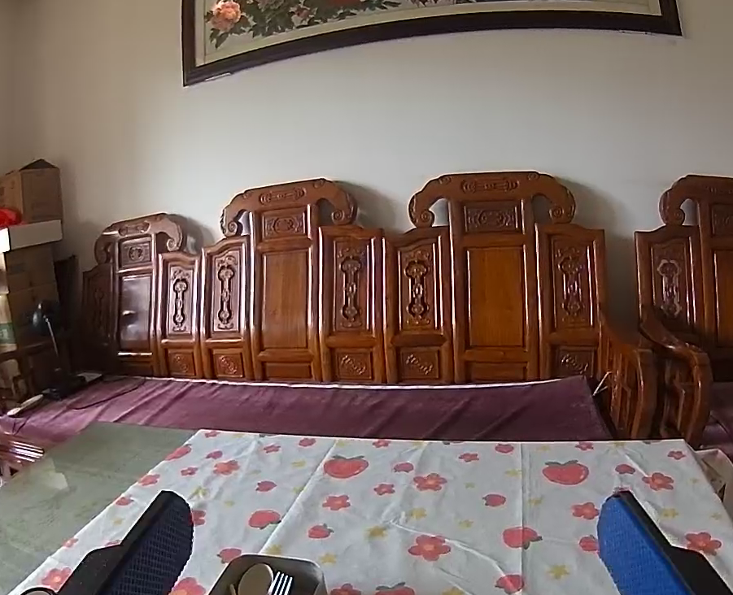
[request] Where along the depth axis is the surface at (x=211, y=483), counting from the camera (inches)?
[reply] 32.4 in
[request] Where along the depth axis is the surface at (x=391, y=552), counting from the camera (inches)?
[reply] 23.8 in
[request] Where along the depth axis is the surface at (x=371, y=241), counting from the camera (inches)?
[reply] 64.4 in
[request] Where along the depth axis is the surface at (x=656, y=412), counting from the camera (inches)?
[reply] 41.1 in
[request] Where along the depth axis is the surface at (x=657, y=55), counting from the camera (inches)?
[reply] 51.1 in
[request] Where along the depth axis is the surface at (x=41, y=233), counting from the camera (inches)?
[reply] 74.0 in
